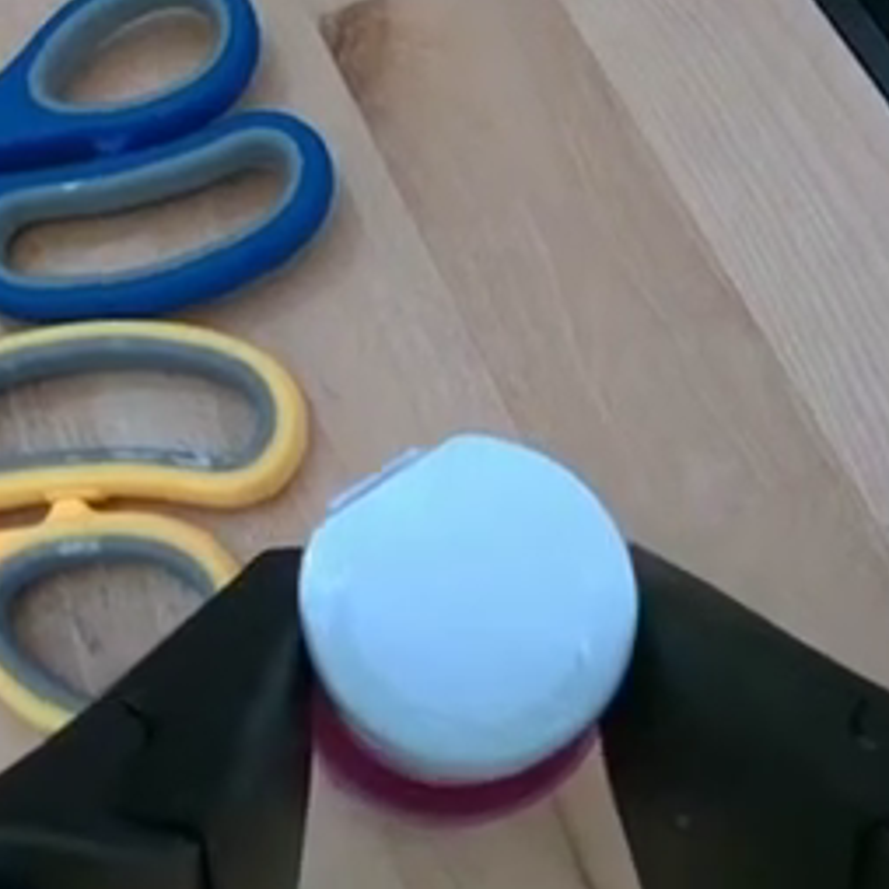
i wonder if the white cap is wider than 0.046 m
No.
